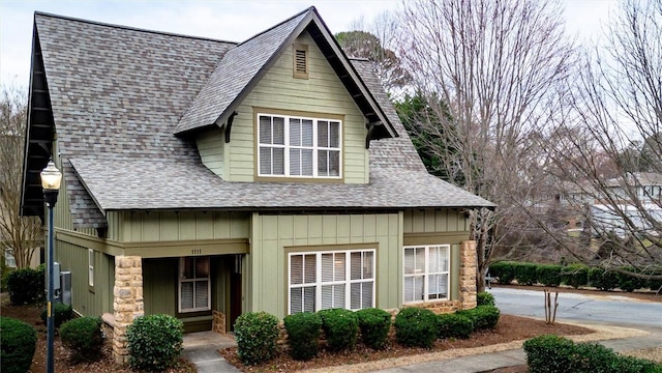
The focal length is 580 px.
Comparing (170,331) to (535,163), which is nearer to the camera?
(170,331)

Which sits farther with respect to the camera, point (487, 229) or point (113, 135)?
point (487, 229)

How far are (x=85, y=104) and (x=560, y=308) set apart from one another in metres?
18.7

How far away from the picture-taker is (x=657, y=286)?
26.6m

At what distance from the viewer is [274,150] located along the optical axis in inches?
564

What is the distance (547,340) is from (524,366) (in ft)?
5.48

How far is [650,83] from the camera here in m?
8.30

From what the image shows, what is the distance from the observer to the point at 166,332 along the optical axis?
36.6 ft

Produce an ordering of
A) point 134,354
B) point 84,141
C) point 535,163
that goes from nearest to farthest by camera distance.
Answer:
point 134,354, point 84,141, point 535,163

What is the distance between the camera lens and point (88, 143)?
13.8 metres

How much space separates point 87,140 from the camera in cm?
1383

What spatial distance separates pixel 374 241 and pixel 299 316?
290 cm

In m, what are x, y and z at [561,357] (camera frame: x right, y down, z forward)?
(4.20, 3.13, 10.56)

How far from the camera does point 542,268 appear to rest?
31562 mm

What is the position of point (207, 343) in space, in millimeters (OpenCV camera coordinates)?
(-2865, 3633, 13406)

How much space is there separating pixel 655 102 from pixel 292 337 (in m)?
8.01

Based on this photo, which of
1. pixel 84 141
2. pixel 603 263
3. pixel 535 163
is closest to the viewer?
pixel 603 263

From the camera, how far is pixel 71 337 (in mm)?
11305

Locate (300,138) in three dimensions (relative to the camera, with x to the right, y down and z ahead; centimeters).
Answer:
(-77, -122, 1469)

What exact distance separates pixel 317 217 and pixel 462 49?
8.53m

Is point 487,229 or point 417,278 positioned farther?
point 487,229

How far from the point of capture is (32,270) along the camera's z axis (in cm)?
2014

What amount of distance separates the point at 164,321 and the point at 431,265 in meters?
7.55
